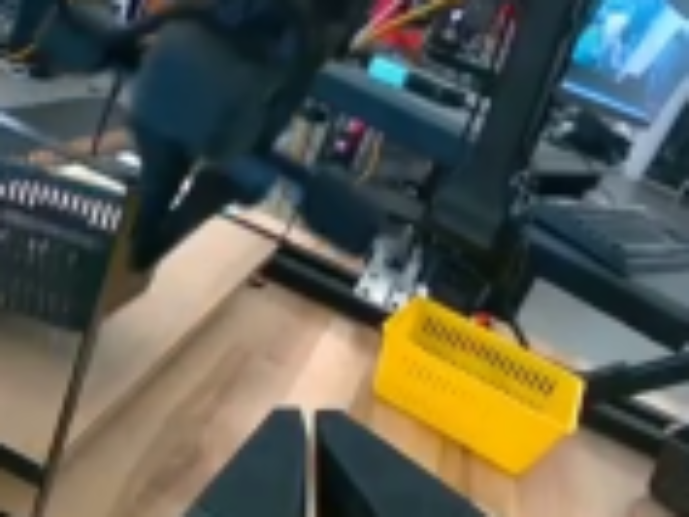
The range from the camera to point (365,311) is 73.1 cm.
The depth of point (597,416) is 72.5 cm.
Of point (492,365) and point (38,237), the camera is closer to point (38,237).
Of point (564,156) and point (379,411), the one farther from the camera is point (564,156).
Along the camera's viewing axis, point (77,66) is 35.6 cm out.
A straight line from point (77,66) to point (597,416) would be 57.0 cm long.
